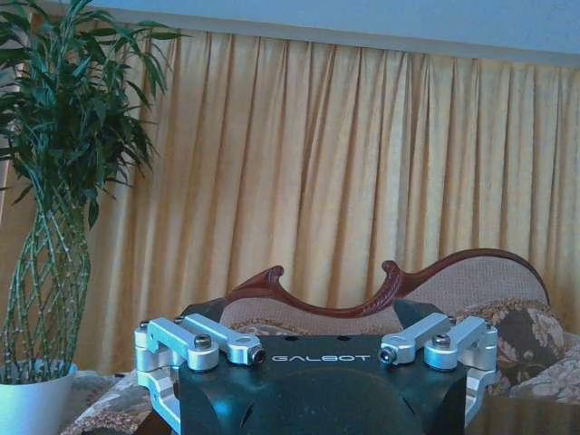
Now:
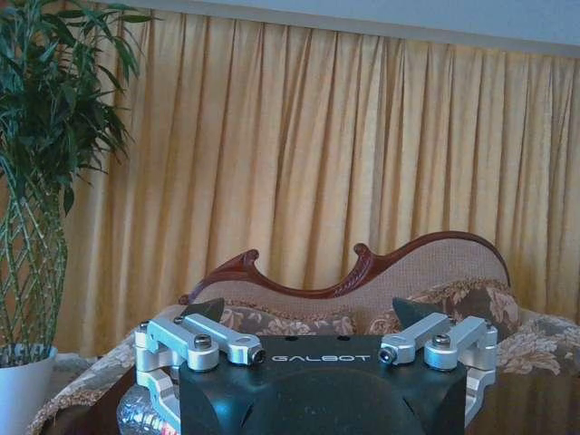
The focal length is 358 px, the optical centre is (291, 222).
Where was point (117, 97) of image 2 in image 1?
[143, 112]
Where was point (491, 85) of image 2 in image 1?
[520, 99]
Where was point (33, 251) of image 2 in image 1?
[57, 264]
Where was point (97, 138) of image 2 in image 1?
[123, 152]
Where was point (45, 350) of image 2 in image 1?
[65, 366]
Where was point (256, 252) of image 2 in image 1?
[280, 268]
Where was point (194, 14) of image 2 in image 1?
[218, 32]
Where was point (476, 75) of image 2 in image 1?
[504, 89]
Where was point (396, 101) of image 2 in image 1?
[422, 116]
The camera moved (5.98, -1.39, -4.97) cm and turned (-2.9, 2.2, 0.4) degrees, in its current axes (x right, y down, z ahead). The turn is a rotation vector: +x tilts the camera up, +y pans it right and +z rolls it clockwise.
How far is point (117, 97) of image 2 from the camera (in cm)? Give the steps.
Match in image 1: (143, 112)
Lens distortion: small
Corrected for the turn = (143, 112) rotated by (2.9, -2.2, -0.4) degrees = (123, 91)
Parallax in x = 123 - 117 = 6 px, too small to triangulate
Estimated depth ≈ 225.6 cm
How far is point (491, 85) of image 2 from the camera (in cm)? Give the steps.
Match in image 1: (520, 99)
Lens distortion: small
Corrected for the turn = (520, 99) rotated by (2.9, -2.2, -0.4) degrees = (504, 80)
Parallax in x = 504 - 491 = 13 px
Pixels from centre = 504 - 291 = 213 px
Depth = (focal length · move right - pixels from centre · move ahead) / parallax = (358 · 5.98 - 213 · (-4.97)) / 13 = (2140.84 - (-1058.61)) / 13 = 3199.45 / 13 = 246.1 cm
